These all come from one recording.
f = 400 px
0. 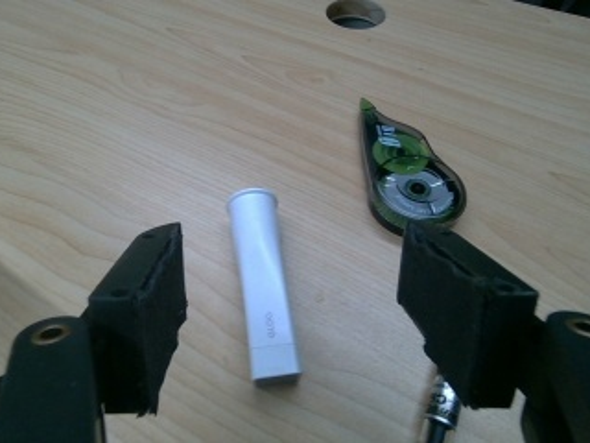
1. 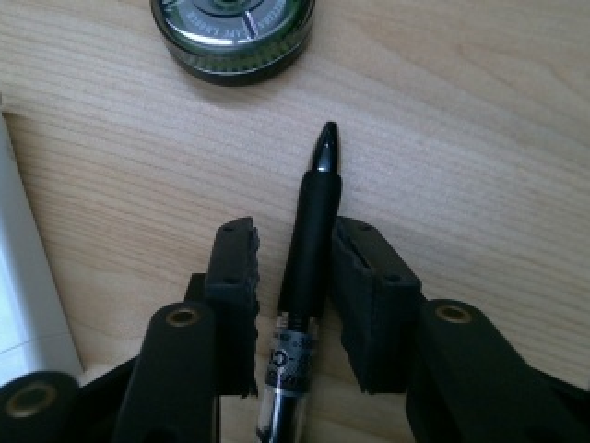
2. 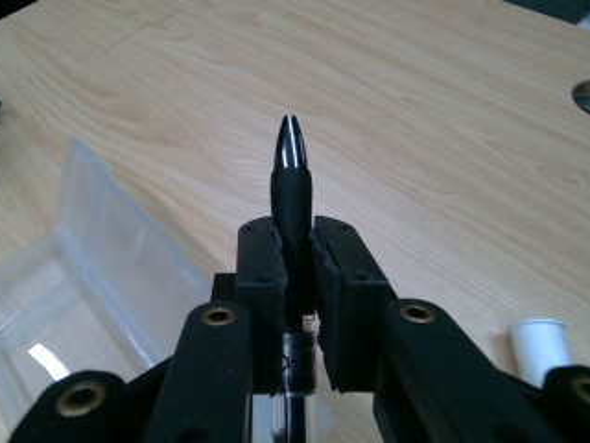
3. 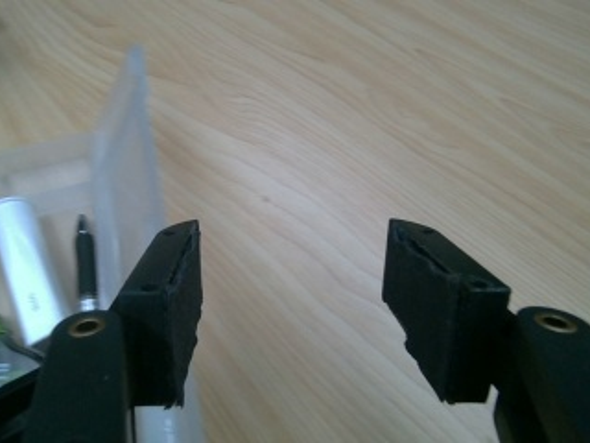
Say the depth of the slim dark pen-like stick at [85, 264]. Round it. 8 inches
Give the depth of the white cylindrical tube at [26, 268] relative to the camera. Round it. 8 inches
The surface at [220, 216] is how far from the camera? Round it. 9 inches
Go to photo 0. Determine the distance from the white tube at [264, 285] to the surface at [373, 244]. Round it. 3 inches
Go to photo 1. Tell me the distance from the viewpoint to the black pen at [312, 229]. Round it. 3 inches
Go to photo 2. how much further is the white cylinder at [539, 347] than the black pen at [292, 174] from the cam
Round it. 4 inches
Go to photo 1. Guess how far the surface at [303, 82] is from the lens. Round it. 5 inches
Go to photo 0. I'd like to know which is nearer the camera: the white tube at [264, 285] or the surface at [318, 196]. the white tube at [264, 285]
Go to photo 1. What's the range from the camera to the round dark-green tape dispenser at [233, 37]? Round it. 4 inches
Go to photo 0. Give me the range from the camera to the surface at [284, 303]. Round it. 7 inches
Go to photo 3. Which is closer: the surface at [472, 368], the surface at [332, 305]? the surface at [472, 368]
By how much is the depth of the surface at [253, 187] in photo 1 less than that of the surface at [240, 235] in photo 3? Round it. 5 inches
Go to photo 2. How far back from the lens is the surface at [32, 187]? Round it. 12 inches
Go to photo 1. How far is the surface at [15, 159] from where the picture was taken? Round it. 5 inches
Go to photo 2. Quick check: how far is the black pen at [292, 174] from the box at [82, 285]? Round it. 8 inches
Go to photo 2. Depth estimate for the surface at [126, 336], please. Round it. 9 inches
